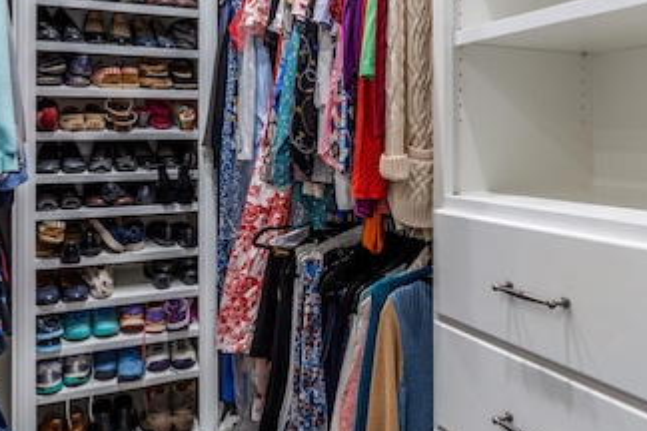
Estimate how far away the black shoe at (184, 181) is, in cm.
238.9
